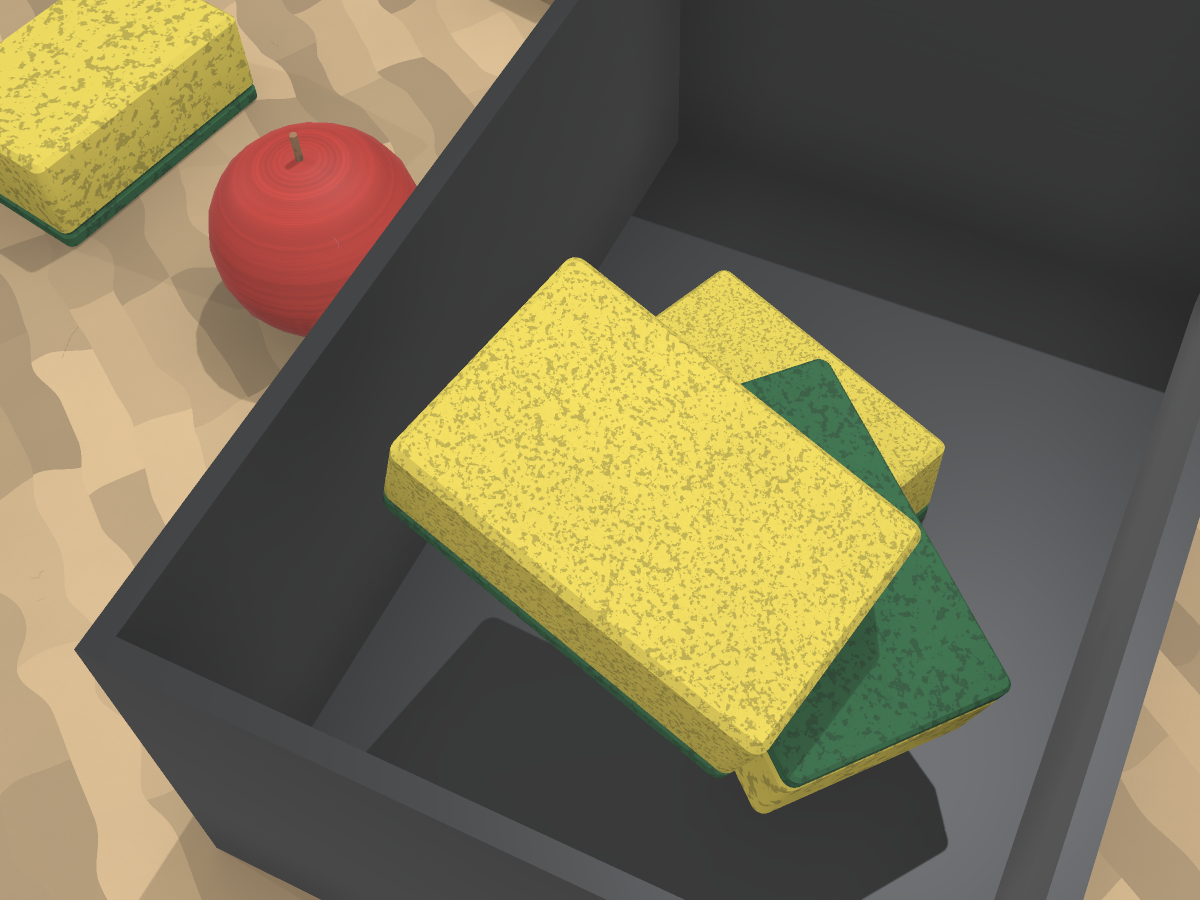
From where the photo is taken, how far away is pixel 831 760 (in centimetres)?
34.7

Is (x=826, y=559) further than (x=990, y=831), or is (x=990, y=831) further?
(x=990, y=831)

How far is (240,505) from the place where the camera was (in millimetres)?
339

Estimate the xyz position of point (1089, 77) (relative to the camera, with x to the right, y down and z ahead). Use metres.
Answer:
(0.146, -0.111, 0.447)

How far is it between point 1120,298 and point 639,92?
174 mm

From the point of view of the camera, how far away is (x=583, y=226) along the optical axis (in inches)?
19.11

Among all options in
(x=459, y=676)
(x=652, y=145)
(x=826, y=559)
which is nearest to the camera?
(x=826, y=559)

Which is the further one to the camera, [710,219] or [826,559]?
[710,219]

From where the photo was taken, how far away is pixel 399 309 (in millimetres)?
379

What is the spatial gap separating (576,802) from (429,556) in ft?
0.296

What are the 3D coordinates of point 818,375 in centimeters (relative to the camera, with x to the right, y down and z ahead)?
(5.8, -2.0, 39.6)

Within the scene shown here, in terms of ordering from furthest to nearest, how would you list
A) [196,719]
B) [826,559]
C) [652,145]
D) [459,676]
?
[652,145] → [459,676] → [826,559] → [196,719]

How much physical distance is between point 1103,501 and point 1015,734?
0.085 metres

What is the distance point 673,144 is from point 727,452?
235 millimetres

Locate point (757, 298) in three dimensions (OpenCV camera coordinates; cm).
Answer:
(4.8, -4.6, 45.7)

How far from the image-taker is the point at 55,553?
0.461m

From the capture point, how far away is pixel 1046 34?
0.442m

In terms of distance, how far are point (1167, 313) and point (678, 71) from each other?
0.603 ft

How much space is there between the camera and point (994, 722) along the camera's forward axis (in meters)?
0.417

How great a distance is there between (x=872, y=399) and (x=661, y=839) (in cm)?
13.8

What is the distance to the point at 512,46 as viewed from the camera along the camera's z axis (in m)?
0.584

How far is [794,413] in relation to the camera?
389 mm

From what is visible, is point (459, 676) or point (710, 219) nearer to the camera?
point (459, 676)
